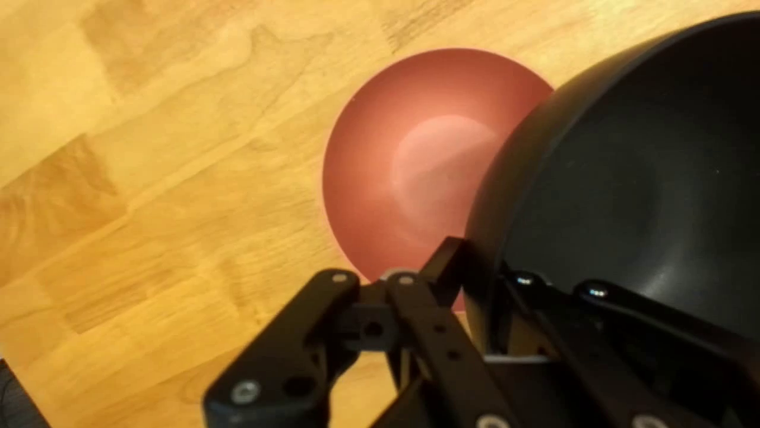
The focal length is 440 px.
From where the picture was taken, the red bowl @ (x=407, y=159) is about 341 mm away.
